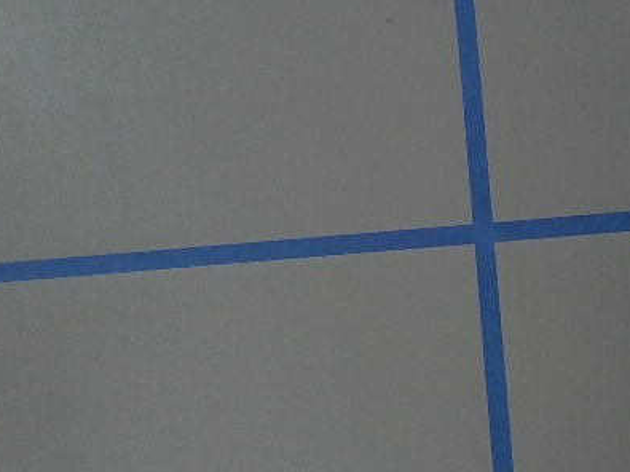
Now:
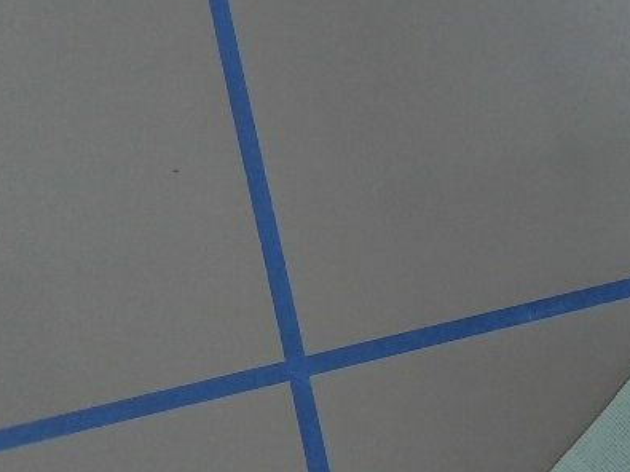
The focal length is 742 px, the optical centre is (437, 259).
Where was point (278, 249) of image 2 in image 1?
[480, 112]
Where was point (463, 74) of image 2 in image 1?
out of view
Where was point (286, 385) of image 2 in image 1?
[471, 247]
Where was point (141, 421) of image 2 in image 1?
[331, 260]
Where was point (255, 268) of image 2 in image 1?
[456, 129]
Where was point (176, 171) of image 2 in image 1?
[389, 21]
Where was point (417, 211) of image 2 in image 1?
[626, 91]
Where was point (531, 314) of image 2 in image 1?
out of view
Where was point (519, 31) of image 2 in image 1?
out of view
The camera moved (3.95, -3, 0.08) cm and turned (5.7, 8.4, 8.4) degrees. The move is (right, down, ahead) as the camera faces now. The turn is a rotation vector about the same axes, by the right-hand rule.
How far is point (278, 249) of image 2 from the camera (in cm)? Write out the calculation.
Match in image 1: (480, 112)
Lens distortion: small
Without the rotation = (480, 112) rotated by (-5.7, -8.4, -8.4) degrees = (355, 190)
Parallax in x = 355 - 278 = 77 px
Pixels from centre = 355 - 437 = -82 px
Depth = (focal length * move right - pixels from centre * move ahead) / parallax = (742 * 3.95 - (-82) * 0.08) / 77 = (2930.9 - (-6.56)) / 77 = 2937.46 / 77 = 38.1 cm
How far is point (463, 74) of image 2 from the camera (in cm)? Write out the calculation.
Match in image 1: out of view, so can't triangulate
Depth by eye: about 40.4 cm
